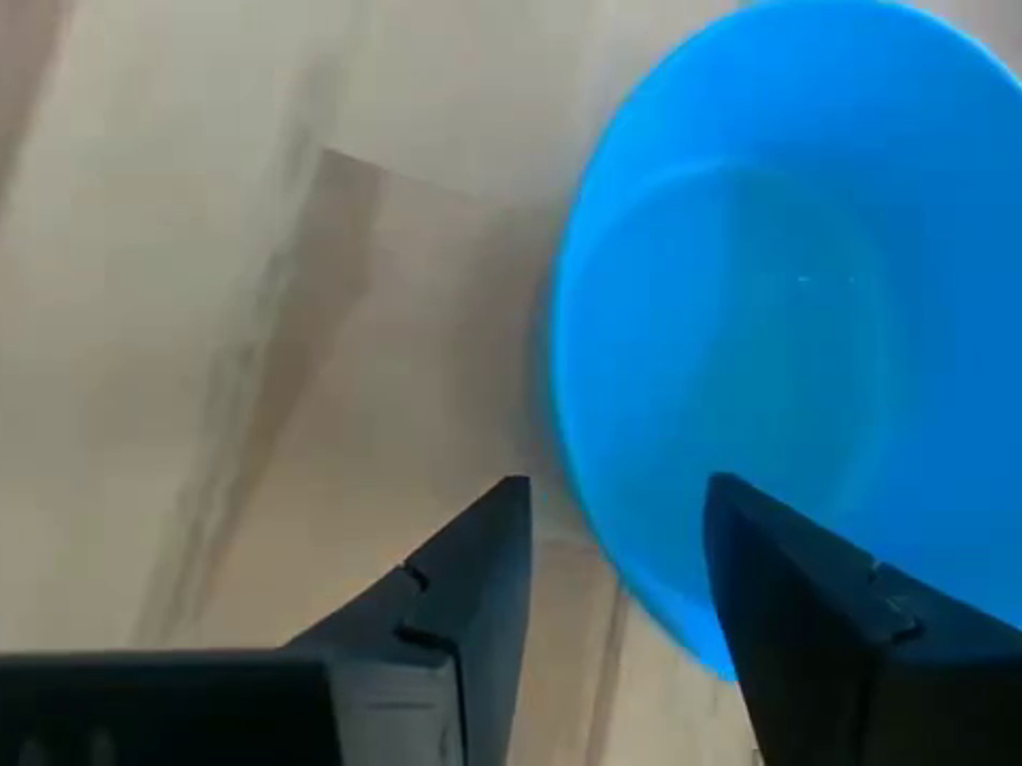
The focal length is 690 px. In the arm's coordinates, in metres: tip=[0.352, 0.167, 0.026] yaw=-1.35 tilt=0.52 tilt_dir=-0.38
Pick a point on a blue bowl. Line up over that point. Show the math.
Blue bowl: at (833, 311)
Going straight down, the gripper lands at: (559, 485)
Gap right in the picture ≈ 0.063 m
Gap up in the picture ≈ 0.039 m
Picture right, in the arm's axes = (cos(yaw), sin(yaw)) = (cos(-1.35), sin(-1.35)) = (0.219, -0.976)
Picture up, in the arm's axes = (-sin(yaw), cos(yaw)) = (0.976, 0.219)
Move = gap right · picture right + gap up · picture up = 0.063 · (0.219, -0.976) + 0.039 · (0.976, 0.219) = (0.052, -0.053) m
New position = tip + move = (0.352, 0.167) + (0.052, -0.053) = (0.404, 0.114) m
Distance to move = √(0.052² + (-0.053)²) = 0.074 m
Already lined up (within 0.02 m)? 0.074 ≥ 0.02, so no
